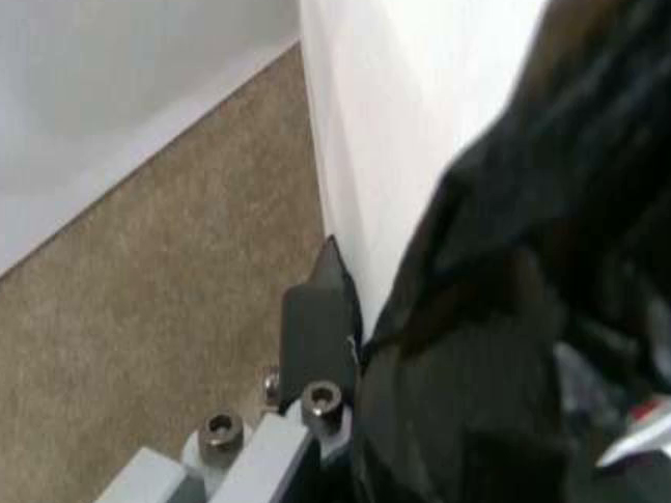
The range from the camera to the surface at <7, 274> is 33.6 centimeters.
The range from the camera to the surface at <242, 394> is 35.5 centimeters.
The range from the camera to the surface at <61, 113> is 25.4 centimeters.
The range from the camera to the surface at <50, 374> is 33.0 centimeters.
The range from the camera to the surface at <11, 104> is 22.4 centimeters.
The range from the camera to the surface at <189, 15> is 28.5 centimeters.
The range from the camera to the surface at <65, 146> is 27.6 centimeters.
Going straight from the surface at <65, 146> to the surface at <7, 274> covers 11.2 centimeters.
